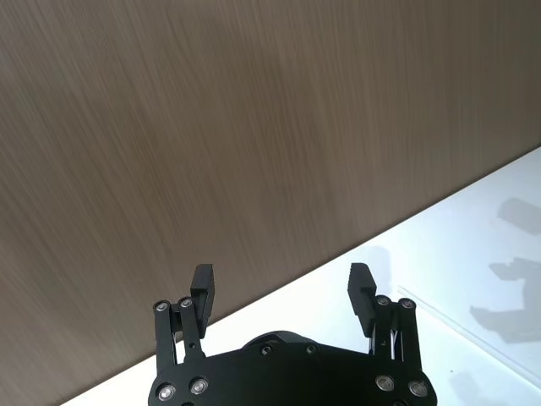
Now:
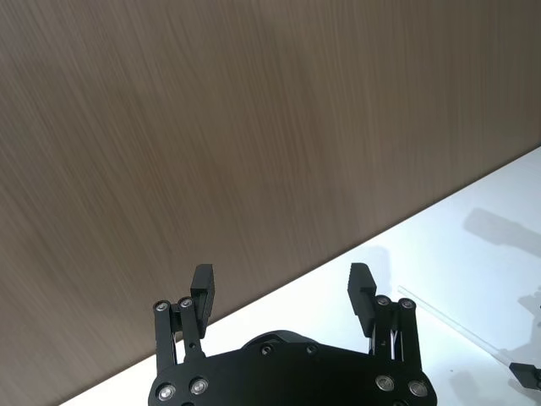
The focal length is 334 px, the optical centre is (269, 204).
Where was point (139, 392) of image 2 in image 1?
[139, 392]
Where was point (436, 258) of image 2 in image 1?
[436, 258]
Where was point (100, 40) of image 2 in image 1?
[100, 40]
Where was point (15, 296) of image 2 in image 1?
[15, 296]
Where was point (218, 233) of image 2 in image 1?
[218, 233]
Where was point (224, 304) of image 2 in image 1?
[224, 304]
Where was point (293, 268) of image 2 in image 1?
[293, 268]
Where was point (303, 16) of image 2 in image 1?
[304, 16]
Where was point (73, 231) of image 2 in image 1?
[73, 231]
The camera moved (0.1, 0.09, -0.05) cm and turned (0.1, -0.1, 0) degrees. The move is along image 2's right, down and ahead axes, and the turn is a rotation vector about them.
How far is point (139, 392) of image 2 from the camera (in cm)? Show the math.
In image 1: (139, 392)
Lens distortion: small
With the camera's turn undone = (139, 392) rotated by (-0.1, 0.1, 0) degrees = (140, 393)
Disparity in x = 140 - 139 = 1 px, too small to triangulate
Depth by eye ≈ 38.9 cm
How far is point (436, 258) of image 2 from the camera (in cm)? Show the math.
In image 1: (436, 258)
Lens distortion: small
With the camera's turn undone = (436, 258) rotated by (-0.1, 0.1, 0) degrees = (437, 259)
Disparity in x = 437 - 436 = 1 px, too small to triangulate
Depth by eye ≈ 45.5 cm
